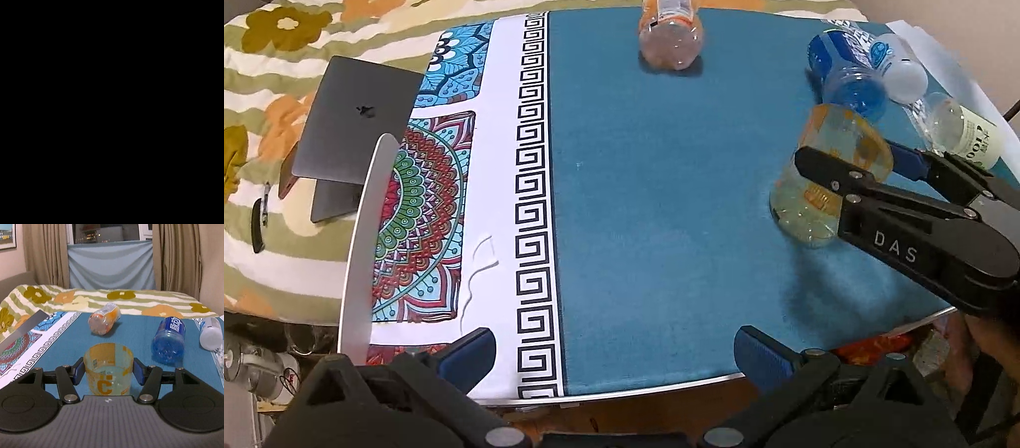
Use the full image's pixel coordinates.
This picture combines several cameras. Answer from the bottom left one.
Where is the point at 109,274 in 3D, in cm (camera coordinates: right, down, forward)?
(-2.3, -78.0, 149.7)

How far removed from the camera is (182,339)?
20.3 cm

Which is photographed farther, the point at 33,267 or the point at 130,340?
the point at 33,267

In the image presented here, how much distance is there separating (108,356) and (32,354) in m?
0.235

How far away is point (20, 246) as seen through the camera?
1078 mm

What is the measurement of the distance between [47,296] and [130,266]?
104.6 centimetres

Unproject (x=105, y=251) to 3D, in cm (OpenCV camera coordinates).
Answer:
(-7.0, -103.0, 133.8)

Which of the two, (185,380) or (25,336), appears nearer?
(185,380)

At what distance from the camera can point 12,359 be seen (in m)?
0.256

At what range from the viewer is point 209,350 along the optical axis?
0.240 metres

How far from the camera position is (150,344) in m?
0.284

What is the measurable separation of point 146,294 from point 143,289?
0.526m

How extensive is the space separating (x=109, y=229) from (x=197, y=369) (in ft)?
5.665

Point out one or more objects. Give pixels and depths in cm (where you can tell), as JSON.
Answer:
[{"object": "orange-label bottle", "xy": [104, 323], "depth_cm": 30.0}, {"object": "white-capped bottle", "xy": [210, 332], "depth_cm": 22.0}, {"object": "blue bottle", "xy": [170, 340], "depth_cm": 20.5}, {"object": "cup", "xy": [108, 370]}]

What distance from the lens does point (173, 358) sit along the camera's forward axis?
0.215 m

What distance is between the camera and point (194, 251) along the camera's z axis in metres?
0.973

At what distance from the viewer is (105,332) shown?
0.316 m

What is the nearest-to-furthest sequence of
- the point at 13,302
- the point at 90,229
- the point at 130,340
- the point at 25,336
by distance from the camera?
the point at 130,340, the point at 25,336, the point at 13,302, the point at 90,229
